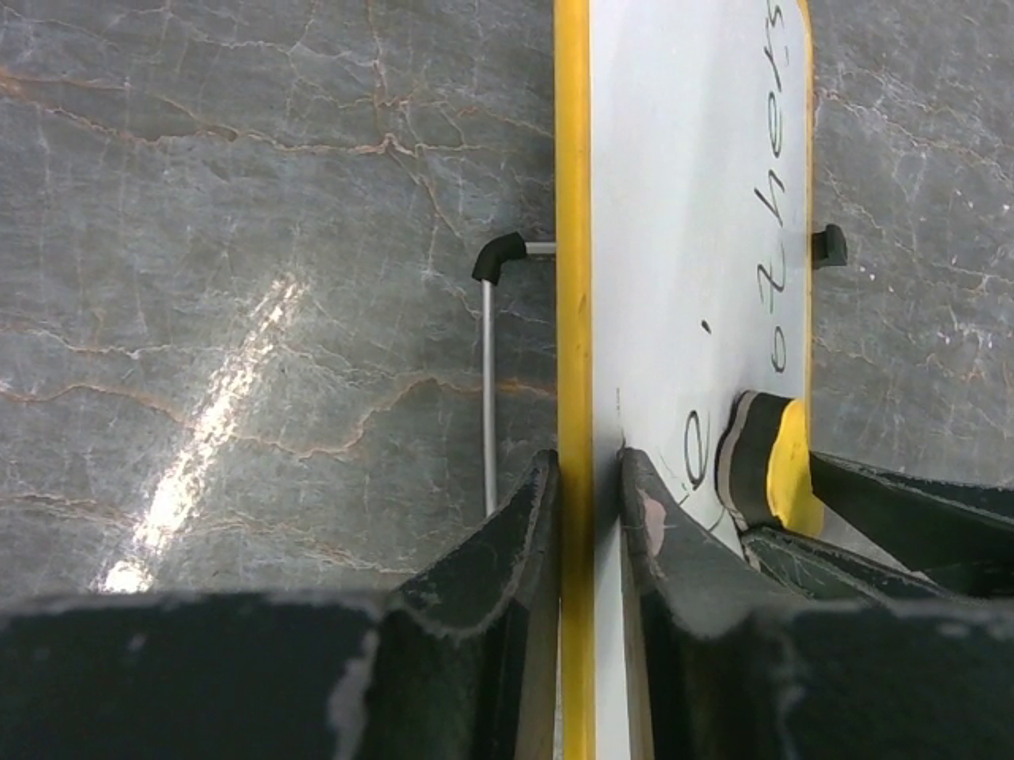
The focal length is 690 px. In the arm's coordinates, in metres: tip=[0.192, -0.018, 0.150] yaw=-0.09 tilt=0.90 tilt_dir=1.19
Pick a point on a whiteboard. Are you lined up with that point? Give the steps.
Whiteboard: at (699, 64)
Going straight down, the gripper lands at: (478, 415)
Offset right in the picture ≈ 0.042 m
Offset up in the picture ≈ 0.103 m
Picture right, in the arm's axes = (cos(yaw), sin(yaw)) = (cos(-0.09), sin(-0.09)) = (0.996, -0.090)
Picture up, in the arm's axes = (-sin(yaw), cos(yaw)) = (0.090, 0.996)
Move = offset right × picture right + offset up × picture up = 0.042 × (0.996, -0.090) + 0.103 × (0.090, 0.996) = (0.051, 0.099) m
Target = tip + move = (0.192, -0.018) + (0.051, 0.099) = (0.243, 0.081) m
Length of the move = √(0.051² + 0.099²) = 0.111 m
Lined up (within 0.02 m)? 0.111 ≥ 0.02, so no
